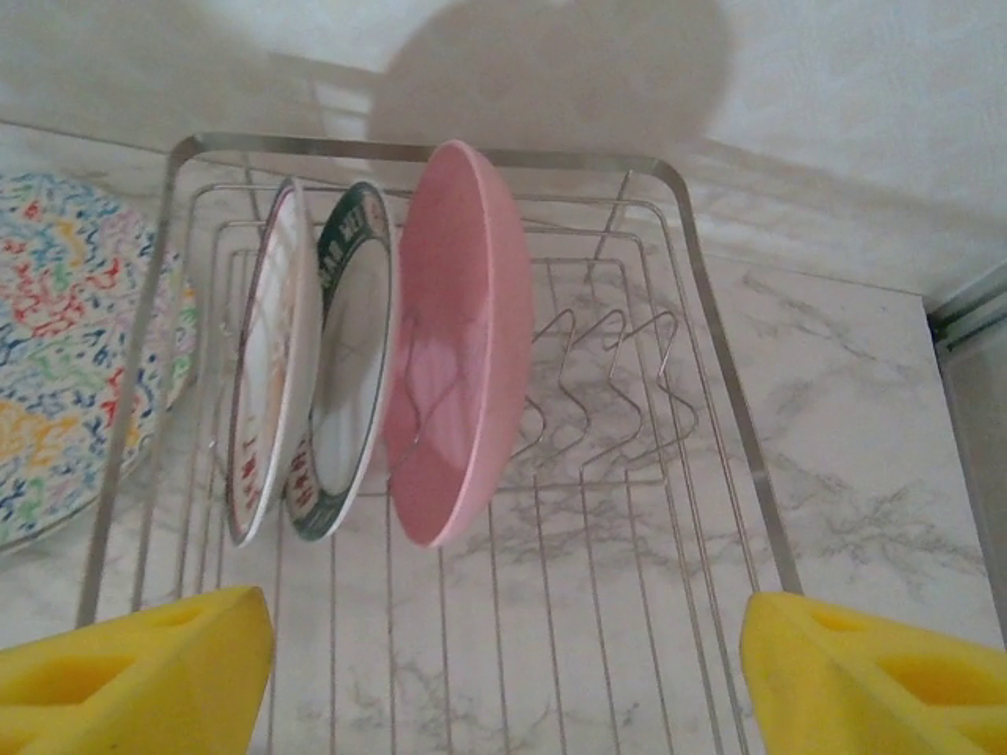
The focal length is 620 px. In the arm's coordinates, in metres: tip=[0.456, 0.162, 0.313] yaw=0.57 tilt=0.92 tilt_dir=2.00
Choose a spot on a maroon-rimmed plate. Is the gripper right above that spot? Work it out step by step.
Maroon-rimmed plate: pixel (258, 368)
Spot straight below the gripper: (416, 680)
Error right in the picture ~ -0.108 m
Error up in the picture ~ 0.167 m
Picture right, in the arm's axes = (cos(yaw), sin(yaw)) = (cos(0.57), sin(0.57)) = (0.842, 0.540)
Picture up, in the arm's axes = (-sin(yaw), cos(yaw)) = (-0.540, 0.842)
Move = error right * picture right + error up * picture up = -0.108 * (0.842, 0.540) + 0.167 * (-0.540, 0.842) = (-0.181, 0.082) m
Goal = tip + move = (0.456, 0.162) + (-0.181, 0.082) = (0.275, 0.244) m
Distance to move = sqrt((-0.181)**2 + 0.082**2) = 0.199 m
Lined up (within 0.02 m)? 0.199 >= 0.02, so no
